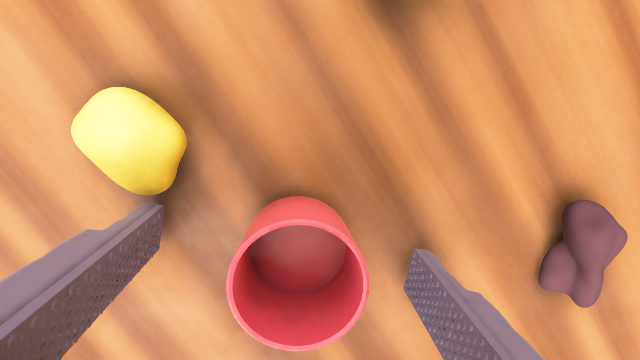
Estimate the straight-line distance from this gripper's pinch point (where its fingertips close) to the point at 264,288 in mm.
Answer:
24

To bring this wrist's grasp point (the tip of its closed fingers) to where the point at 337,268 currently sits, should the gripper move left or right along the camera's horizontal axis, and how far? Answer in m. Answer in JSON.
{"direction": "right", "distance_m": 0.025}

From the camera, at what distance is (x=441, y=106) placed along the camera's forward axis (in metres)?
0.204

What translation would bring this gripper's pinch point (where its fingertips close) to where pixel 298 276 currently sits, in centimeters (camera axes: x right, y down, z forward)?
(0.5, 1.6, 0.7)

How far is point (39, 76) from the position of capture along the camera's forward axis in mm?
189

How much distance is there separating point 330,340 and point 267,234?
0.063m

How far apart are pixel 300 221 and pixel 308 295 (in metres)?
0.068

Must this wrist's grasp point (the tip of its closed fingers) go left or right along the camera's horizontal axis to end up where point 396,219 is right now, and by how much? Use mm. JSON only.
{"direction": "right", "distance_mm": 58}

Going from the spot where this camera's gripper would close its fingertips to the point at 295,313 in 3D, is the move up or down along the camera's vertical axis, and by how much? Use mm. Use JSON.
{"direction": "down", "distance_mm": 30}

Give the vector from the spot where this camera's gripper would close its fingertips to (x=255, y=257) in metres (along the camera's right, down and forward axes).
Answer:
(-0.018, 0.005, 0.003)

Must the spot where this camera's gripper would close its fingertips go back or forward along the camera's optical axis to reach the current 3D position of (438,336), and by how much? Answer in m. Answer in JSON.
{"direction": "back", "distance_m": 0.042}

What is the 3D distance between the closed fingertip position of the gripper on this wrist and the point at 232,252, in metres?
0.033

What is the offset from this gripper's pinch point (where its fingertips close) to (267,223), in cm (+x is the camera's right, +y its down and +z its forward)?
(-0.6, -1.8, -4.1)

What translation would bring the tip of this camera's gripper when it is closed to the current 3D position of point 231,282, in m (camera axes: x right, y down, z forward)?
(-0.021, 0.007, -0.042)

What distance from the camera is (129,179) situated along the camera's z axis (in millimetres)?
175

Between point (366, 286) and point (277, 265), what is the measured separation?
2.38 inches

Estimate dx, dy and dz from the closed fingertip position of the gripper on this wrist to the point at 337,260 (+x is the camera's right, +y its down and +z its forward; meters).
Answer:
(0.025, 0.008, 0.007)

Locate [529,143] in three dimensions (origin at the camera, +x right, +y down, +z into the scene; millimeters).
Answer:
(112, -20, 211)

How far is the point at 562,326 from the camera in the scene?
235 millimetres

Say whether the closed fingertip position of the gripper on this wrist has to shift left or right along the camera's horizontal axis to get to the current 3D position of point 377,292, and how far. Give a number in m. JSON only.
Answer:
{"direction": "right", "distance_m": 0.049}
